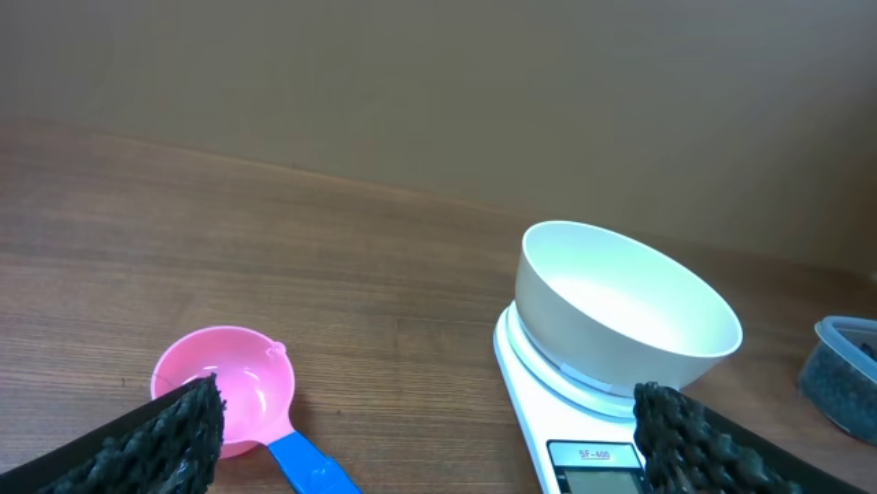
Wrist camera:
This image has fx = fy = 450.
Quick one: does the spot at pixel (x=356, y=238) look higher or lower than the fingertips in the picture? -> higher
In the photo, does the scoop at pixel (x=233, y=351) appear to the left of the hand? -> yes
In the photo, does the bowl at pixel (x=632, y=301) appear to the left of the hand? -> no
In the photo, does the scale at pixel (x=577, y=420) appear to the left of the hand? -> no
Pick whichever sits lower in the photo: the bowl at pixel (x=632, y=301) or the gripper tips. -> the gripper tips
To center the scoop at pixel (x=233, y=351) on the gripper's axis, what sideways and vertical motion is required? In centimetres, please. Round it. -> left by 13 centimetres / down by 10 centimetres
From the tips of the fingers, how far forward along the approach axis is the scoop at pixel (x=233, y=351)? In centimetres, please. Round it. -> ~15 centimetres
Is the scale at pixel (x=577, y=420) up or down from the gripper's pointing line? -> down
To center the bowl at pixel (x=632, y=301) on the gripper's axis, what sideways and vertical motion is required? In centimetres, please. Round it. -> right by 17 centimetres / down by 14 centimetres
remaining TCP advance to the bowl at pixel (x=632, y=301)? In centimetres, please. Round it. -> ~26 centimetres
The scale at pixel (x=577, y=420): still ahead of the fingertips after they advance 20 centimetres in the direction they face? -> no
